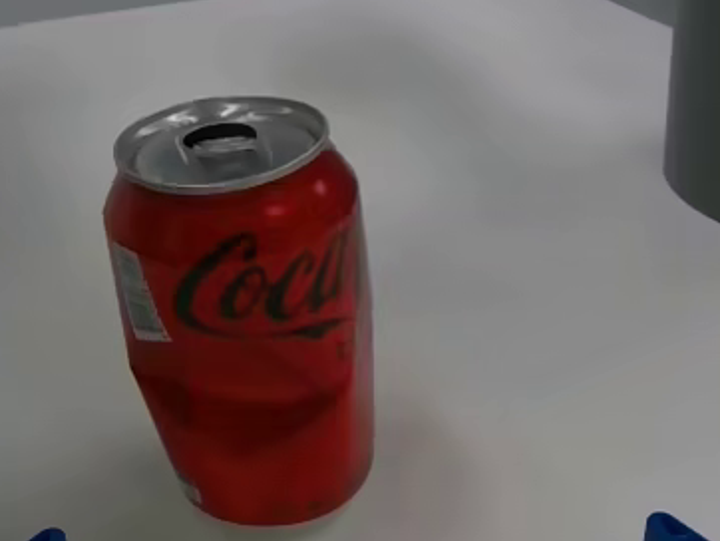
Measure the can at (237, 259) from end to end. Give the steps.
True span ≈ 12.6 cm
Edges: (218, 99), (271, 525)
Span in pixels = √((271 - 218)² + (525 - 99)²) = 429 px
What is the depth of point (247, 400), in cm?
20.9
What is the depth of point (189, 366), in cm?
20.3
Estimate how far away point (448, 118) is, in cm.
52.6
